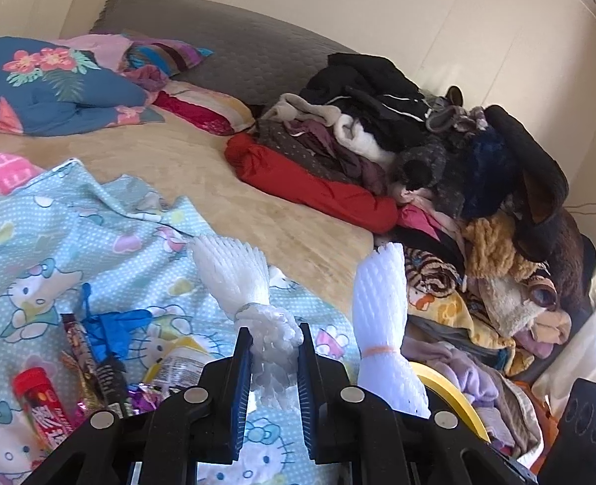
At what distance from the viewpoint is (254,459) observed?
8.34 inches

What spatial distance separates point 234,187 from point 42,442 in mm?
655

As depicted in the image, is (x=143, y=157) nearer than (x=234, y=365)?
No

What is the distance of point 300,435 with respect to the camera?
10.08 inches

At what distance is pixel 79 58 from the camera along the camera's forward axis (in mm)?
564

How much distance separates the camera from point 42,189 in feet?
1.082

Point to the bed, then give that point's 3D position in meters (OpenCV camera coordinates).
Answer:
[181,168], at (-0.273, -0.180, 0.677)

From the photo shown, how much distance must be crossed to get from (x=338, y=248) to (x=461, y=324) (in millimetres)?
537

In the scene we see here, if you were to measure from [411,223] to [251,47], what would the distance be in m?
1.145

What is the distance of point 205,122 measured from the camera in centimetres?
107.8

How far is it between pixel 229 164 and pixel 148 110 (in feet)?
1.249

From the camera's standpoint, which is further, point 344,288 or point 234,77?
point 234,77

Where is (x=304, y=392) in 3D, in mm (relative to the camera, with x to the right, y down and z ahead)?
(3, 48, 90)

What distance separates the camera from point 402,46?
133.4 cm

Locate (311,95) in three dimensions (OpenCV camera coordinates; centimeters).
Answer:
(5.5, -50.6, 96.7)

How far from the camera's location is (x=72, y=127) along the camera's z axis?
567mm

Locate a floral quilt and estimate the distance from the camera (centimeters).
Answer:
[37,83], 45.3 centimeters

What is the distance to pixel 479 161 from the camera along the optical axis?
0.797 m

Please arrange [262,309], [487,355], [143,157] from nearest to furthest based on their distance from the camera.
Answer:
[262,309] → [143,157] → [487,355]
